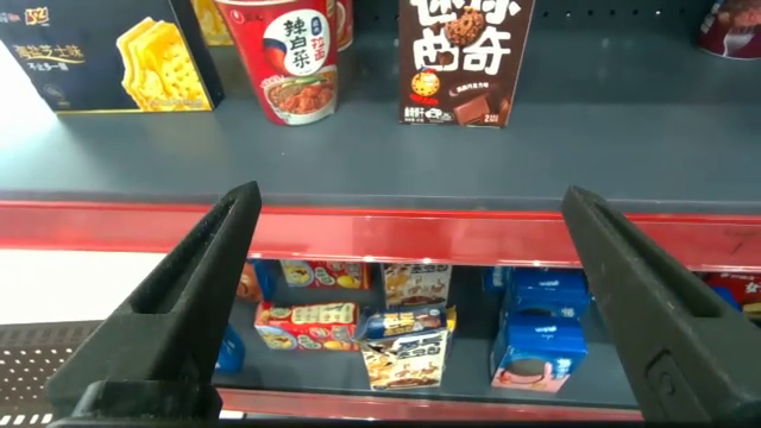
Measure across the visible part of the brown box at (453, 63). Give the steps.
Physical size ≈ 8.7 cm
Opposite edges: (400, 63), (520, 63)
Apparent size = 520 - 400 = 120 px
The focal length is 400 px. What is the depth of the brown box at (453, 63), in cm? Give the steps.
Depth = focal length · physical size / apparent size = 400 · 8.7 / 120 = 29.0 cm
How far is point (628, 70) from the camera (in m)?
0.390
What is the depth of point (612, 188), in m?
0.287
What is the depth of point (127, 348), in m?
0.070
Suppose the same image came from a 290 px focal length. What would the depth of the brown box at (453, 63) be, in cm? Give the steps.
Depth = focal length · physical size / apparent size = 290 · 8.7 / 120 = 21.0 cm
